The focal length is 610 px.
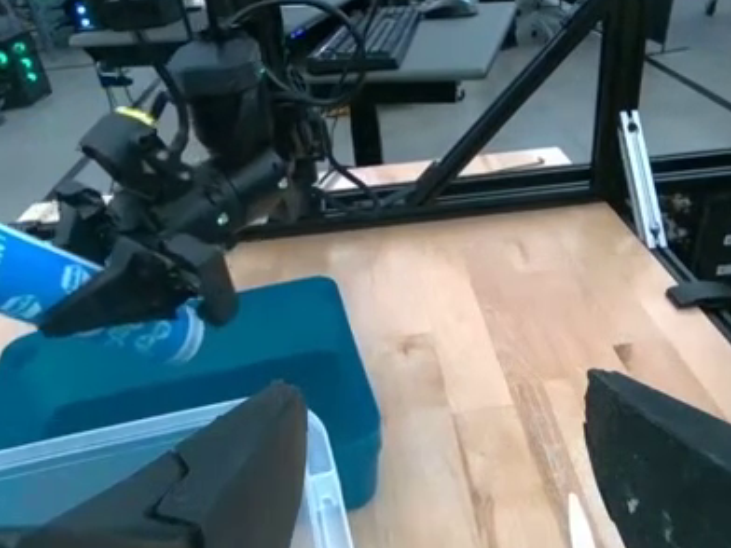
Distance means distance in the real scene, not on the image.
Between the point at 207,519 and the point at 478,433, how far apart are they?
0.38 meters

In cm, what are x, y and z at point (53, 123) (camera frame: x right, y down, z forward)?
(-200.1, -96.2, 393.6)

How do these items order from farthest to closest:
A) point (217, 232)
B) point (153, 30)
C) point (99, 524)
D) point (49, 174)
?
1. point (49, 174)
2. point (153, 30)
3. point (217, 232)
4. point (99, 524)

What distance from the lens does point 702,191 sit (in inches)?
26.85

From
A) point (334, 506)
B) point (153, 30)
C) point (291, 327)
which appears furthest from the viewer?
point (153, 30)

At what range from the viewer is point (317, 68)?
3.281ft

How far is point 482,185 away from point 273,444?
665 mm

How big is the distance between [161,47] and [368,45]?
36.9 centimetres

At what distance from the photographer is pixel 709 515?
0.226 feet

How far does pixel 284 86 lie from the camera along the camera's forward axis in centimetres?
46.7

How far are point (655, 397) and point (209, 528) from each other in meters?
0.07

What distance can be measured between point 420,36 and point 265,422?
1.21 metres

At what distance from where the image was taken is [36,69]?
430.7 cm

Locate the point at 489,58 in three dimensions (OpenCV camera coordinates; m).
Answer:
(0.209, -0.363, 1.016)

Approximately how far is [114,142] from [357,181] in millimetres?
384

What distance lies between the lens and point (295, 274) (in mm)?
624

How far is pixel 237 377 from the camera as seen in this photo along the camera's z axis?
47.7 centimetres

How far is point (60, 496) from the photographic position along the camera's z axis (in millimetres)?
254

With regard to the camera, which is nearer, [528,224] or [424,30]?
[528,224]

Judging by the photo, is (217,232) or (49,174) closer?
(217,232)

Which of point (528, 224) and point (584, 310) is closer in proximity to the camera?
point (584, 310)

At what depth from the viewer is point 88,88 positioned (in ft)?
15.04

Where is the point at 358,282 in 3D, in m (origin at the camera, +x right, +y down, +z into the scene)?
(-0.006, 0.008, 0.599)
